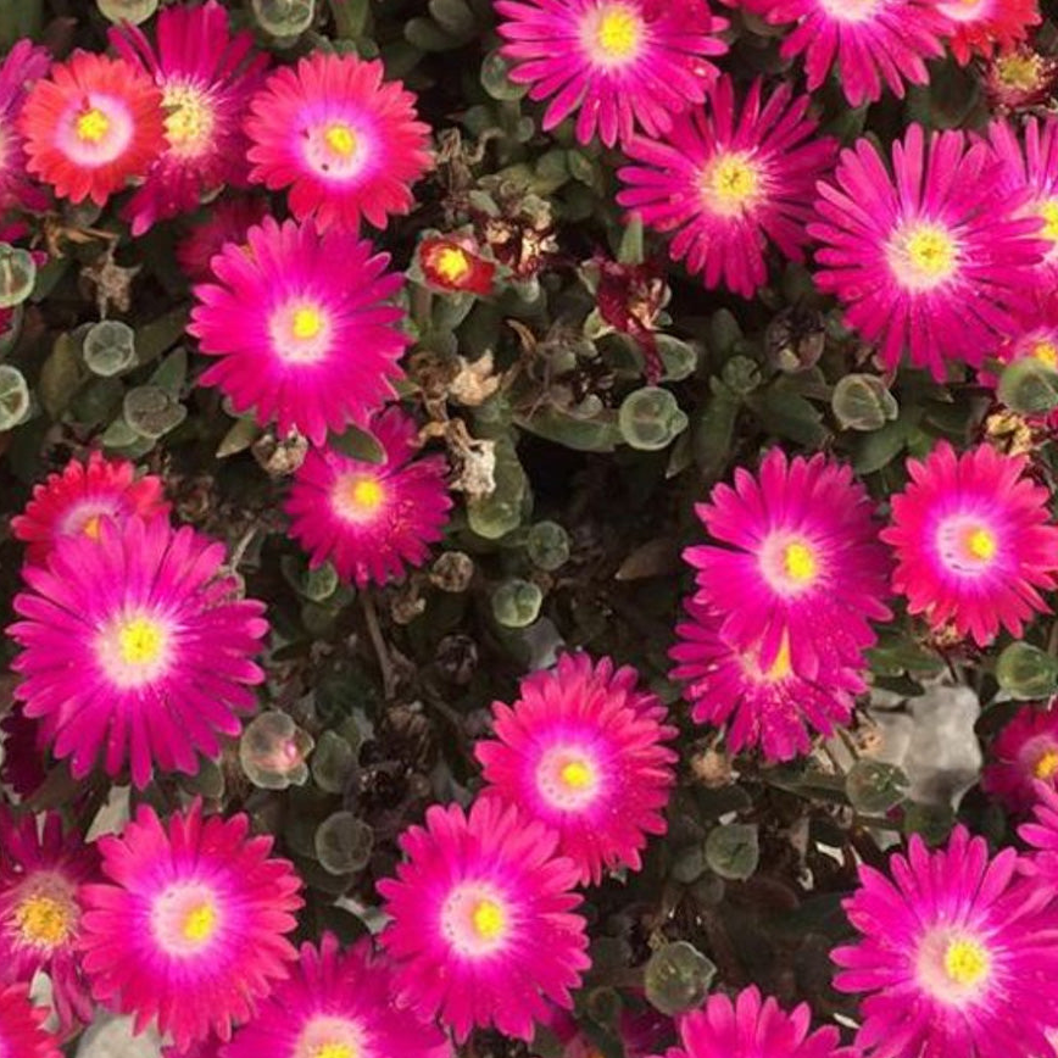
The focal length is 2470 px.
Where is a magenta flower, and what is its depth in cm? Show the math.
Pixel: (135, 649)
Opposite edges: (123, 524), (148, 780)
Size in pixels = √((148 − 123)² + (780 − 524)²) = 257 px
Actual size ≈ 4.4 cm
Depth = focal length × actual size / size in pixels = 2470 × 4.4 / 257 = 42.3 cm
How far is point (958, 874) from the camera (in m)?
0.429
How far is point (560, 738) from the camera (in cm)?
44.4
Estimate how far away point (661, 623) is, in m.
0.489
